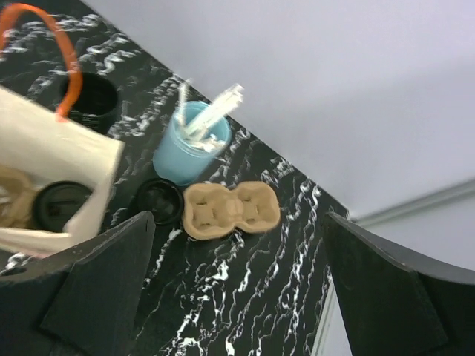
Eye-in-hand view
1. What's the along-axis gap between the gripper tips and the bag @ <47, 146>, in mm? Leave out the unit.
190
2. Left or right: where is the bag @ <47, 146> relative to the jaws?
left
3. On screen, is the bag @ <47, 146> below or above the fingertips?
above
